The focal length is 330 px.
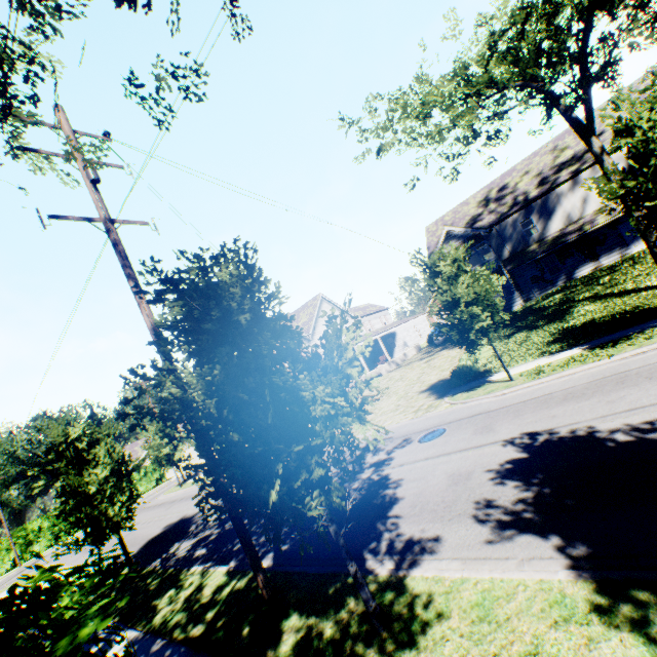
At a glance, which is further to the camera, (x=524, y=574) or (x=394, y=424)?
(x=394, y=424)

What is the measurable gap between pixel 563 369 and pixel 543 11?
14.9m

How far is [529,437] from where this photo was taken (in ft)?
27.2

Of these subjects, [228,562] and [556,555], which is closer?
[556,555]

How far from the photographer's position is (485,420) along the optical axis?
1088 cm

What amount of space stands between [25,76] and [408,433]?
13817 millimetres

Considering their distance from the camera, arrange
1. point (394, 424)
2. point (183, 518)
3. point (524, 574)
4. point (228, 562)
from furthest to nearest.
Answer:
point (183, 518) → point (394, 424) → point (228, 562) → point (524, 574)

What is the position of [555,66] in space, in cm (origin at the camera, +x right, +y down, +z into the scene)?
(890, -1027, 1286)

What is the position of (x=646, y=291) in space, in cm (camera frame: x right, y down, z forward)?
(1466, -173, 1516)

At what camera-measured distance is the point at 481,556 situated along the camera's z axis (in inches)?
209

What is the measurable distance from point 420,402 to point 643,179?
486 inches

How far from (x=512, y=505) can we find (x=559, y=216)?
26154 mm

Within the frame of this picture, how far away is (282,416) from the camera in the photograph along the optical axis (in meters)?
5.16

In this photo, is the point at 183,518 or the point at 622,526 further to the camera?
the point at 183,518

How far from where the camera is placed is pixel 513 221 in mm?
26562

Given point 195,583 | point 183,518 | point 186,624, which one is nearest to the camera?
point 186,624

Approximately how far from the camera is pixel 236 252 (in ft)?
13.9

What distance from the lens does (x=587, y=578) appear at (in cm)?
402

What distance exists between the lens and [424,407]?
16.2m

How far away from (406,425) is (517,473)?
25.7 feet

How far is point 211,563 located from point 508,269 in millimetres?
27052

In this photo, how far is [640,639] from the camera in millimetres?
3195

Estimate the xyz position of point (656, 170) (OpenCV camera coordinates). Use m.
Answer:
(9.28, -4.46, 9.30)
